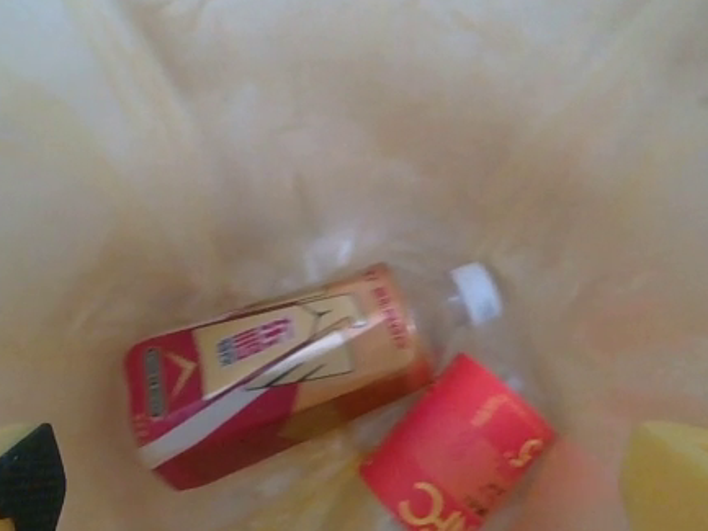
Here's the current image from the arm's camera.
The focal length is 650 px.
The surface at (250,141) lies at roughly 8.9 inches from the camera.
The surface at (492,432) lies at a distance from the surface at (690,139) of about 6.3 inches.
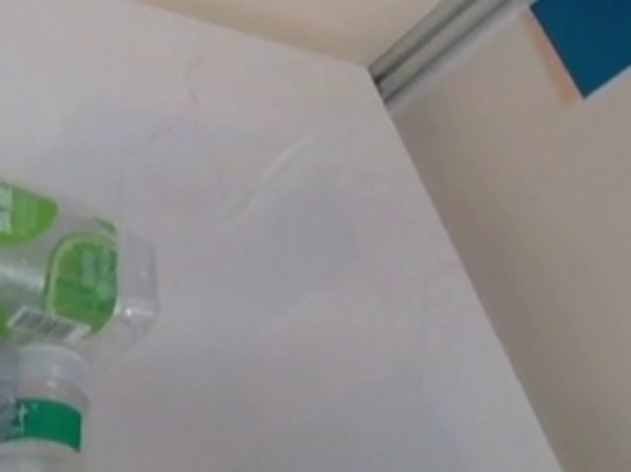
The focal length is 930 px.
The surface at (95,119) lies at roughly 21.4 inches from the camera.
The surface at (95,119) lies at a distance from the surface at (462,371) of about 12.6 inches.
